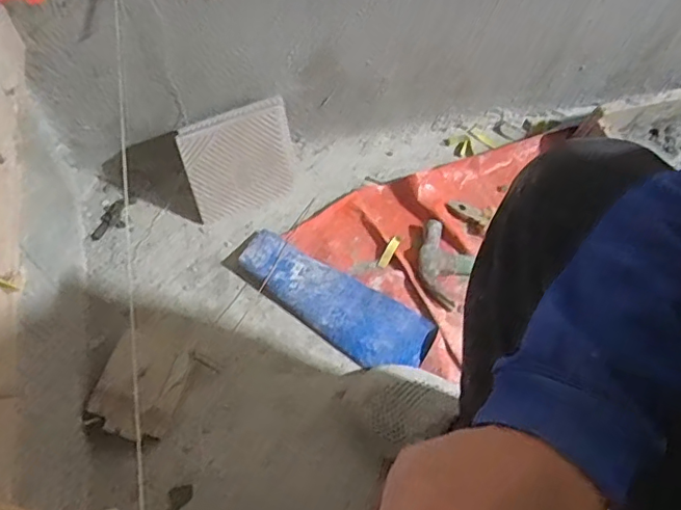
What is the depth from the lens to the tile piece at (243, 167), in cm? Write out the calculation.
Edges: (187, 177), (293, 143)
True size across the view ≈ 15.9 cm
Apparent size = √((293 − 187)² + (177 − 143)²) = 111 px
Focal length ≈ 580 px
Distance = focal length × true size / apparent size = 580 × 15.9 / 111 = 83.1 cm
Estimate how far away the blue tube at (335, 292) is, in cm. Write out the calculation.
Edges: (238, 256), (424, 358)
True size across the view ≈ 29.0 cm
Apparent size = √((424 − 238)² + (358 − 256)²) = 212 px
Distance = focal length × true size / apparent size = 580 × 29.0 / 212 = 79.3 cm
